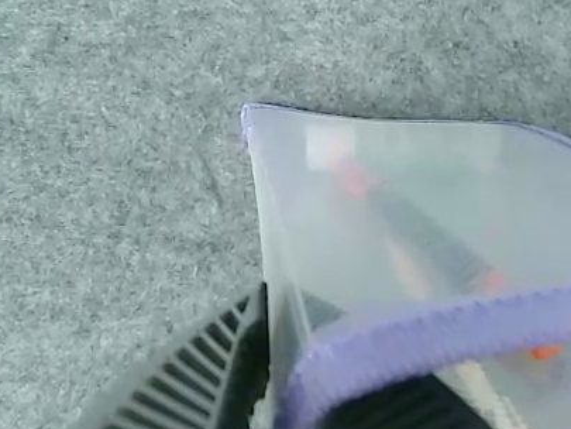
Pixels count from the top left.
Q: From the viewpoint of this shot, is the spot at pixel (50, 328) under 400mm away?
A: Yes.
Q: Please estimate how far the spot at pixel (96, 313) lies from the spot at pixel (196, 294). Roughly is fine. Reply in plain English.
A: Taking depth into account, the spot at pixel (96, 313) and the spot at pixel (196, 294) are 42mm apart.
Q: Looking at this photo, what's the depth of the spot at pixel (96, 313)? Roughly is fine. Reply in plain English.
A: In camera coordinates, the spot at pixel (96, 313) has a depth of 274mm.
Q: For the log: distance between the spot at pixel (93, 24) and the spot at pixel (527, 127)? Roughly is fine. Reply in plain English.
A: The distance from the spot at pixel (93, 24) to the spot at pixel (527, 127) is 205mm.
Q: What's the z-distance of the spot at pixel (3, 71) from the camera? Roughly is fine. Reply in plain English.
A: From where the picture was taken, the spot at pixel (3, 71) is about 280mm away.
Q: i need the depth for the spot at pixel (377, 89)
Roughly is fine. Reply in plain English.
A: From the lens, the spot at pixel (377, 89) is about 294mm away.
